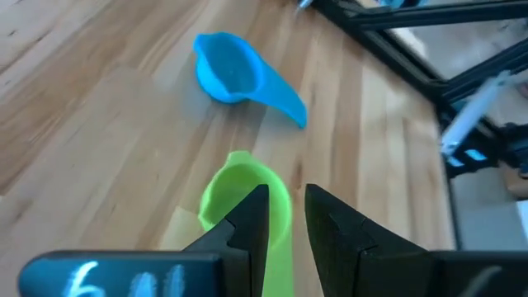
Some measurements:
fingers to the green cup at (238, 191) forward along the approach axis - 0.088 meters
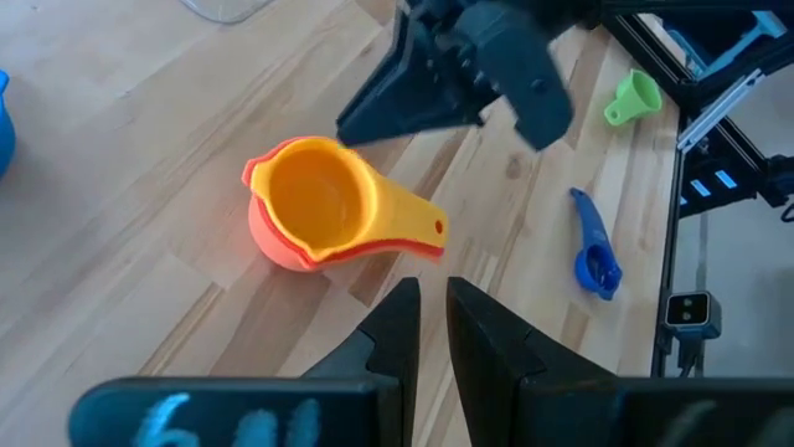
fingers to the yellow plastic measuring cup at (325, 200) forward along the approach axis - 0.171 meters
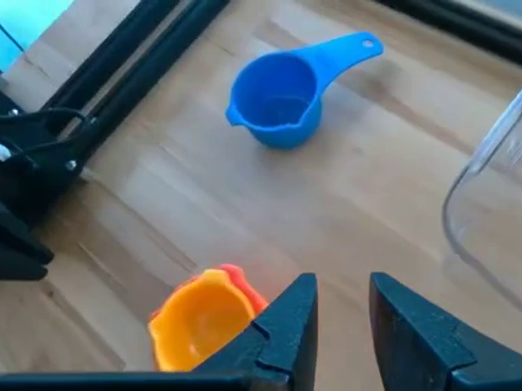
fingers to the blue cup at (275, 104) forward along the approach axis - 0.286 meters
